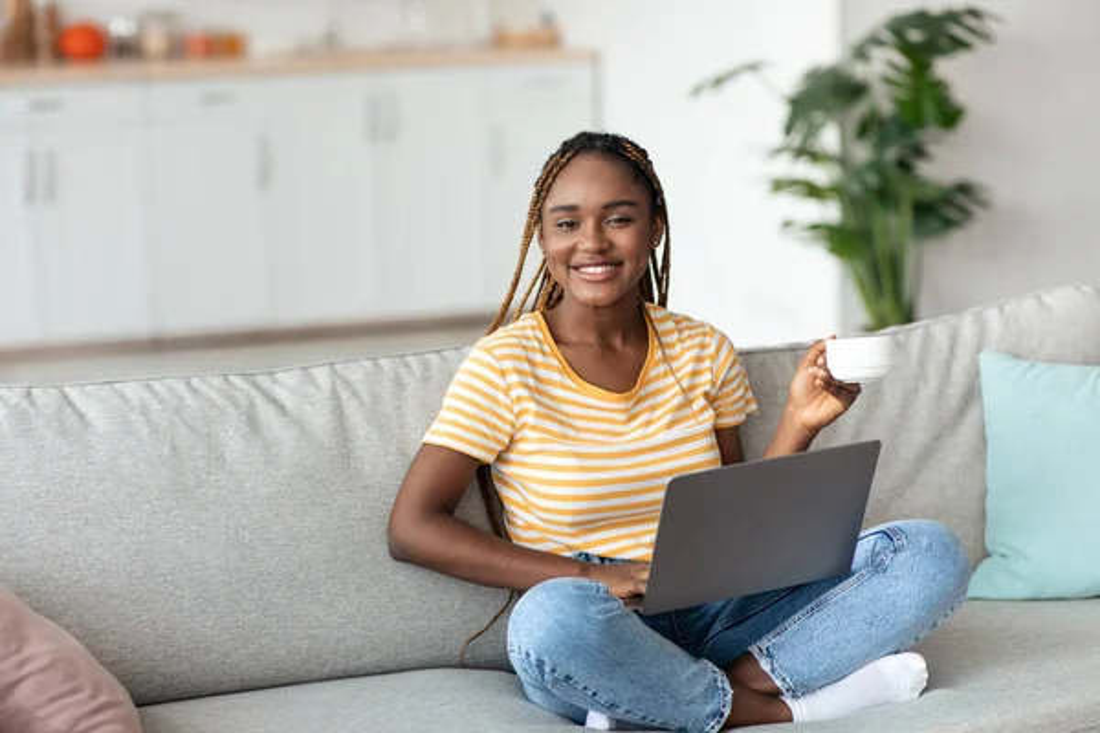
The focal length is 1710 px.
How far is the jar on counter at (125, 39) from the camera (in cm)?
682.4
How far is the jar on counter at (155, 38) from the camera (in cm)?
685.5
